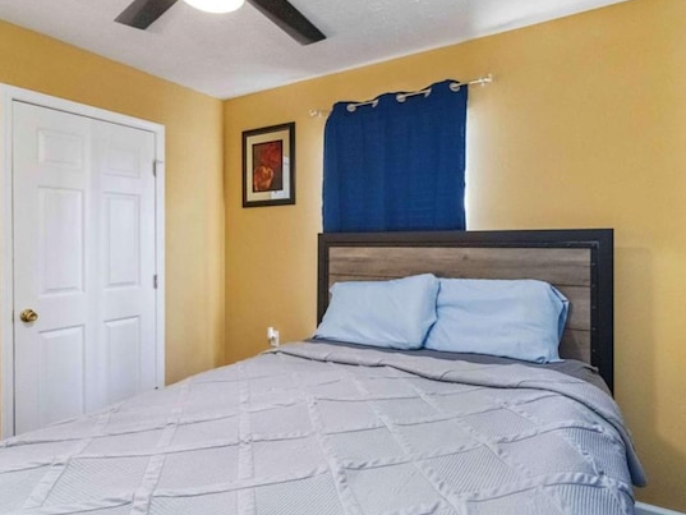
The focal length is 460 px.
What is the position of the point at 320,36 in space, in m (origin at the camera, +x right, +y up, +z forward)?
(-0.10, 0.97, 1.99)

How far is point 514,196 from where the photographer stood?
7.87 ft

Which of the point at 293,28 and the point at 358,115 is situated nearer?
the point at 293,28

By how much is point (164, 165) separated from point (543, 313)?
250 centimetres

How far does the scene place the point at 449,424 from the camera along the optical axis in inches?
50.7

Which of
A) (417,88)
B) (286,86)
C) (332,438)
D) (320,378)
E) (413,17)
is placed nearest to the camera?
(332,438)

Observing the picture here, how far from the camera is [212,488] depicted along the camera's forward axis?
940 mm

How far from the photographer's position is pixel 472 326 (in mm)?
2146

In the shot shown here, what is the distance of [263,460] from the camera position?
1065 mm

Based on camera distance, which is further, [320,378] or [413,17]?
[413,17]

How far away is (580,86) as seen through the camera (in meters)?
2.22

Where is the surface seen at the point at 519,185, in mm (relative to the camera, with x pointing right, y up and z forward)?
(918, 373, 2384)

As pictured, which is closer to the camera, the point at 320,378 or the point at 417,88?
the point at 320,378

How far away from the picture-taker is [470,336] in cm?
212

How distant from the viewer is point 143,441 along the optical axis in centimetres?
117

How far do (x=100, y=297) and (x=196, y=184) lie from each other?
1048 mm

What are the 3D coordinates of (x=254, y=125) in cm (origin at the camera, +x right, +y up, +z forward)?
(-65, 97, 335)

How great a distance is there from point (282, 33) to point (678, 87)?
1.90 metres

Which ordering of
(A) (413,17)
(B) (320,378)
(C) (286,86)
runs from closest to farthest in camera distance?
(B) (320,378)
(A) (413,17)
(C) (286,86)

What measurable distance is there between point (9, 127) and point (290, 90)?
167 cm

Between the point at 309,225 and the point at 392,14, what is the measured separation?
1388 mm

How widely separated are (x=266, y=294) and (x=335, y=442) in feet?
7.26

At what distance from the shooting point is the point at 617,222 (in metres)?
2.15
